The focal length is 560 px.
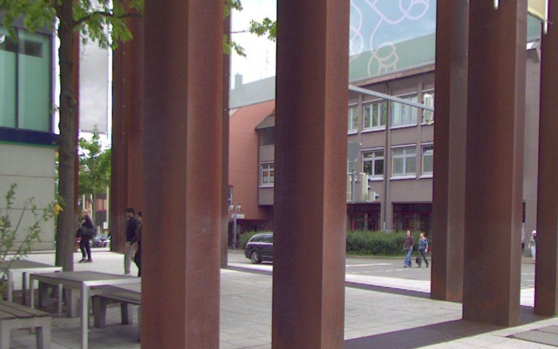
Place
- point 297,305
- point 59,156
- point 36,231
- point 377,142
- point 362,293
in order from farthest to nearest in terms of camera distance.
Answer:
point 377,142 → point 362,293 → point 59,156 → point 36,231 → point 297,305

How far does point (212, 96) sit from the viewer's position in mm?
4728

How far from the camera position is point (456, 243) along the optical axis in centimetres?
1089

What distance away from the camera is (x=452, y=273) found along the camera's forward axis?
10795mm

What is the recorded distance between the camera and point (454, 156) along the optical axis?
10985 mm

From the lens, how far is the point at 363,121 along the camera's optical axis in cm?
4355

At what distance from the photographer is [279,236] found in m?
6.07

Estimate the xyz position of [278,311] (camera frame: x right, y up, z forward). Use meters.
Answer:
(0.00, -1.44, 6.02)

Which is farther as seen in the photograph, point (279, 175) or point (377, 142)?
point (377, 142)

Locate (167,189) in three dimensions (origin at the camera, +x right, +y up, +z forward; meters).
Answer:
(-0.95, -0.12, 4.77)

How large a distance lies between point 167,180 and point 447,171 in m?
7.44

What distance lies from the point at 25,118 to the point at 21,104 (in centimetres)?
52

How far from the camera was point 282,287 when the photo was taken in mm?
6005

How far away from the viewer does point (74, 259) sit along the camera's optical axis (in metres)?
10.5

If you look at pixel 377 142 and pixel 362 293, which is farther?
pixel 377 142

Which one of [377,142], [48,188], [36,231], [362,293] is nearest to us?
[36,231]

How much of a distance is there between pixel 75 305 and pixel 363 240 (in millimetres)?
28953

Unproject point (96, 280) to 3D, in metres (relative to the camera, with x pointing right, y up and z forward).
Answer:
(-2.02, -1.13, 6.08)

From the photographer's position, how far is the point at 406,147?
40488 millimetres

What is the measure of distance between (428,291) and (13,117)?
680 inches

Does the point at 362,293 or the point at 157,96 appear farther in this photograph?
the point at 362,293

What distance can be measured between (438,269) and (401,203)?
3315 cm

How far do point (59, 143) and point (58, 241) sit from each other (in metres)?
1.77
